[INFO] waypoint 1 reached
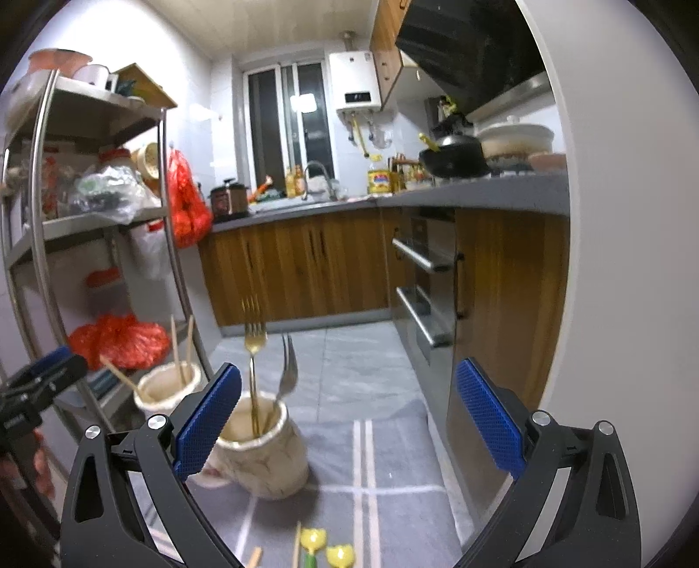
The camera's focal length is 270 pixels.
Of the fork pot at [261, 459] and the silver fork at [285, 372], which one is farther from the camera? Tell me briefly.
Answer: The silver fork is the more distant one.
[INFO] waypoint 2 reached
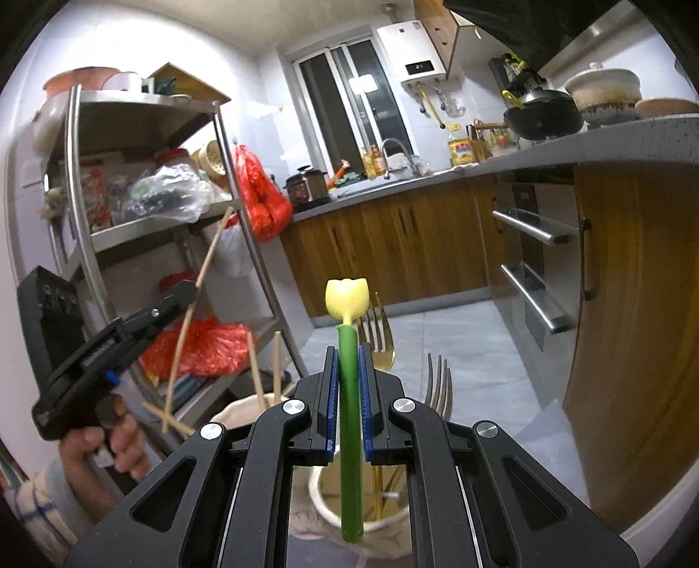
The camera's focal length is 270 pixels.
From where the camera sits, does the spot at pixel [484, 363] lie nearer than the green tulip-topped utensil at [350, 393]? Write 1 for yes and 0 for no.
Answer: 0
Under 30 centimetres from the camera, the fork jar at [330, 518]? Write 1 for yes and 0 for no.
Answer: 1
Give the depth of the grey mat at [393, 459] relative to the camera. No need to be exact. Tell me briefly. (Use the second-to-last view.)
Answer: About 26 centimetres from the camera.
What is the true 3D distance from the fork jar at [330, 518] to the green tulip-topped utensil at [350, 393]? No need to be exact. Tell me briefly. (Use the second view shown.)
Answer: That's roughly 9 centimetres.
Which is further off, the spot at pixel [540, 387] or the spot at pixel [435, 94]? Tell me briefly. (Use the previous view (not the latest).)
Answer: The spot at pixel [435, 94] sits farther back.
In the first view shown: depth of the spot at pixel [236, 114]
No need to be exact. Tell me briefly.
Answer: Somewhere near 173 centimetres.
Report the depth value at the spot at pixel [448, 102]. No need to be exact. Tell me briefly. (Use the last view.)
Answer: 152 centimetres or so.
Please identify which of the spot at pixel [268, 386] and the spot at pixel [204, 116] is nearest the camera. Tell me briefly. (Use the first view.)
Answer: The spot at pixel [268, 386], by the look of it.
